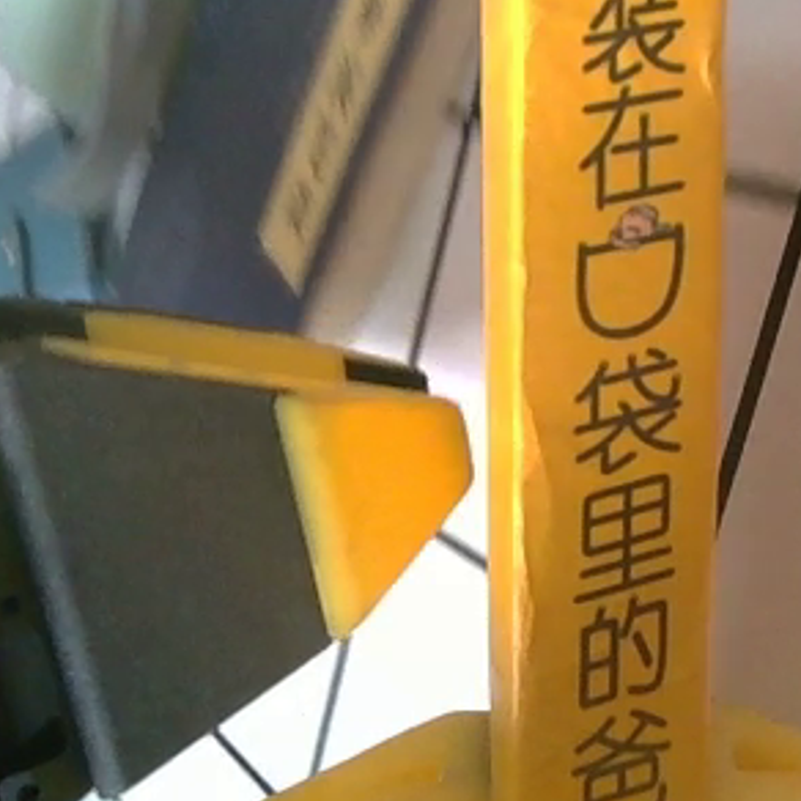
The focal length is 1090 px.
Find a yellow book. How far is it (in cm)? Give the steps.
Location: (610, 256)
Opposite edges: (484, 364), (720, 364)
Size in pixels = 720 - 484 = 236 px
Physical size: about 1.5 cm
Depth = focal length * physical size / size in pixels = 1090 * 1.5 / 236 = 6.9 cm
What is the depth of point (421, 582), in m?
0.27
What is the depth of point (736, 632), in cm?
21.1
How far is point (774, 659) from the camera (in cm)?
20.5
